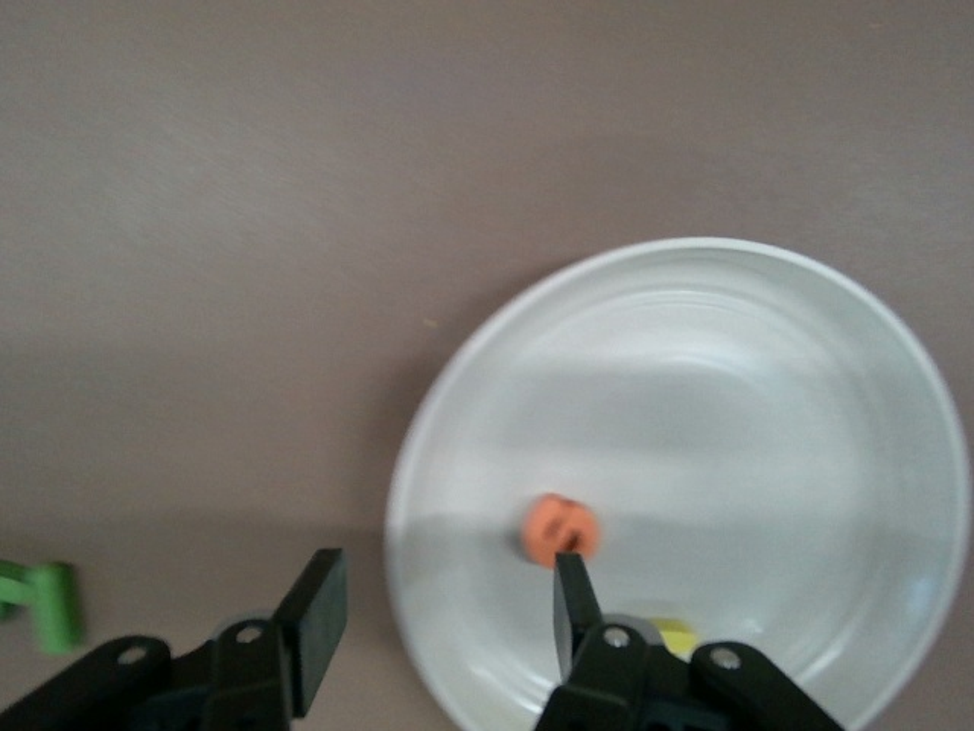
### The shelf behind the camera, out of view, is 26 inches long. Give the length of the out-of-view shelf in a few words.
26 inches

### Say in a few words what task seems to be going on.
sorting small objects into a dish

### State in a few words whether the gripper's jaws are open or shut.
open

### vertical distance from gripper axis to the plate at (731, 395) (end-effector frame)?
up: 4.4 centimeters

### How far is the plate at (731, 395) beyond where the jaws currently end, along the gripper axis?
5.1 centimeters

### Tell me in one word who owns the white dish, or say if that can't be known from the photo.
unknown

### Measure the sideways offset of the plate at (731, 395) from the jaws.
right: 9.7 centimeters

